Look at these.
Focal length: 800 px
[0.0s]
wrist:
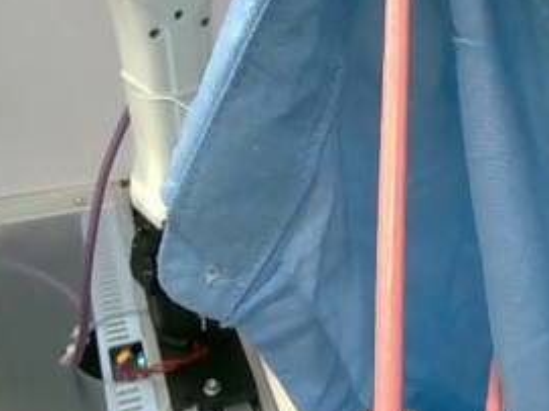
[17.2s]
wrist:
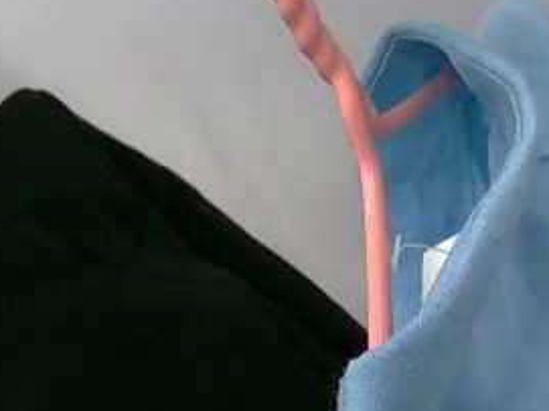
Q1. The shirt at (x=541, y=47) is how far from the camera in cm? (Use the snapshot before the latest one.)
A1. The camera is 15.4cm from the shirt at (x=541, y=47).

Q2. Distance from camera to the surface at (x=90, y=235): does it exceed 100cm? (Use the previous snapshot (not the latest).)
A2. No

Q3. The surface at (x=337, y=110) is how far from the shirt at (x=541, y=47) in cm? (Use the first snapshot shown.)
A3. approx 4.6cm

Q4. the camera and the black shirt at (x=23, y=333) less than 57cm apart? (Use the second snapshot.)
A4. Yes

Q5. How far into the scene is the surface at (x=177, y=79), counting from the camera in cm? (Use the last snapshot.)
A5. About 68.1cm.

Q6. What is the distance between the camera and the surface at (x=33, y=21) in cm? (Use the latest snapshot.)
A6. The surface at (x=33, y=21) sits about 69.7cm away.

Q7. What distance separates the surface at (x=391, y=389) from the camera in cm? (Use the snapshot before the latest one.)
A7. 11.9cm or so.

